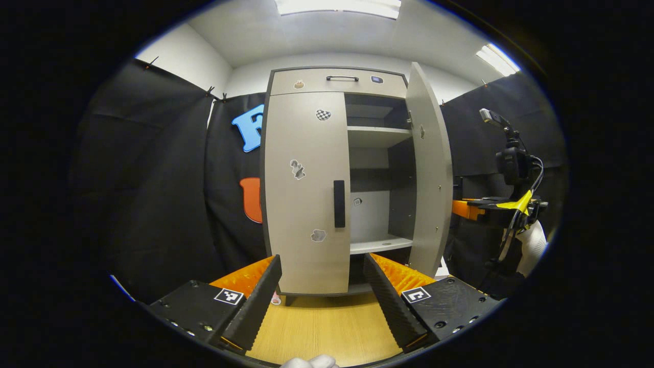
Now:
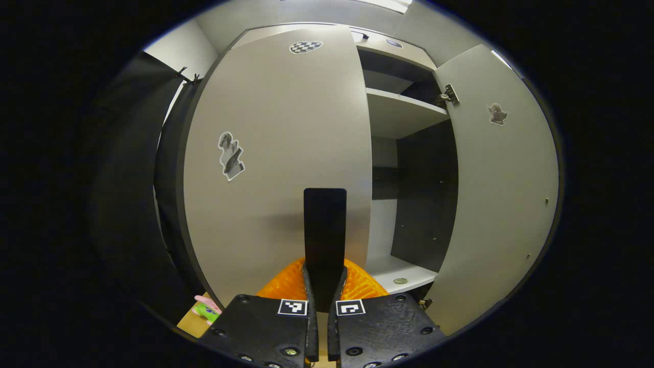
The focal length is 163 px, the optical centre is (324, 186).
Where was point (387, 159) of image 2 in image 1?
[383, 163]
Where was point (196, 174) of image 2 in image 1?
[277, 177]
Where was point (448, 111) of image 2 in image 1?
[411, 131]
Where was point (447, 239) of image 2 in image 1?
[415, 213]
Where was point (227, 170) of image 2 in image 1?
[296, 176]
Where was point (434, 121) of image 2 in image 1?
[405, 137]
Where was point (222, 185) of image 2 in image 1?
[293, 182]
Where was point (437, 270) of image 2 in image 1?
[411, 238]
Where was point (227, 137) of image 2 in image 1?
[294, 161]
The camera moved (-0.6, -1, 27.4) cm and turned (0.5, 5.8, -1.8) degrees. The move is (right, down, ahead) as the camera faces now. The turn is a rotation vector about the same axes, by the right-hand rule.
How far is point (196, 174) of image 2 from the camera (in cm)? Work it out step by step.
Same point in image 1: (277, 177)
Lens distortion: too large to triangulate
Depth ≈ 17.6 cm
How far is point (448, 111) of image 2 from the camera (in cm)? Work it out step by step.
Same point in image 1: (411, 131)
Lens distortion: too large to triangulate
Depth ≈ 24.4 cm
